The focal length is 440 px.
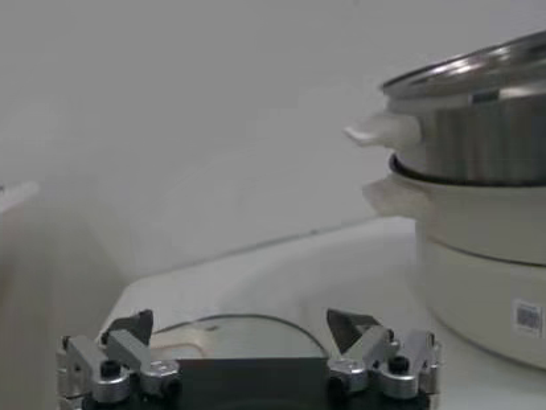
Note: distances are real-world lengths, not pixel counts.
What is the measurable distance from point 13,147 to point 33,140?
0.036m

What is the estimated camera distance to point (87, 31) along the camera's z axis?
623 millimetres

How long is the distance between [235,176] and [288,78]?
6.59 inches

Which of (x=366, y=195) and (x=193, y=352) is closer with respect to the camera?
(x=193, y=352)

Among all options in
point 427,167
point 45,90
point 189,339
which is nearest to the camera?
point 427,167

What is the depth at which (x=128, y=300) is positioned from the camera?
0.624m

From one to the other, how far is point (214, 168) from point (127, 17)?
257 millimetres

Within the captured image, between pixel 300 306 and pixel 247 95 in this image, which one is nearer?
pixel 300 306

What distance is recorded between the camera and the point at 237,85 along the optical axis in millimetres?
656

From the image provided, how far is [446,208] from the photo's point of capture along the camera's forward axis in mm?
341

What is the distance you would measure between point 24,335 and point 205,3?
2.119ft

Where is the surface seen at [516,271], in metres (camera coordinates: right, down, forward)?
(0.163, 0.046, 0.315)

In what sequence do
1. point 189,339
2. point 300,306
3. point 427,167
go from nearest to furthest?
point 427,167 → point 189,339 → point 300,306

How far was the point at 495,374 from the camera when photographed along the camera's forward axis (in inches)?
13.45

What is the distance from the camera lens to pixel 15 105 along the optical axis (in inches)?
25.23

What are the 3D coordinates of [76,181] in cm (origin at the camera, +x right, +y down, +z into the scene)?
(-32.2, -3.8, 67.6)

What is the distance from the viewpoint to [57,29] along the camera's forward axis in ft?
2.034

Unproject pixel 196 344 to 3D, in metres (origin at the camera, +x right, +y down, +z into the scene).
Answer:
(-0.069, 0.124, 0.380)

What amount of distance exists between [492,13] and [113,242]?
0.664 meters

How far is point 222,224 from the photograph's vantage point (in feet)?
2.325

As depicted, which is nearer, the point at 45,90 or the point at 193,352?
the point at 193,352

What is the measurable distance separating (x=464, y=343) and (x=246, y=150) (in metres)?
0.413

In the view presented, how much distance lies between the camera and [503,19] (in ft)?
2.150
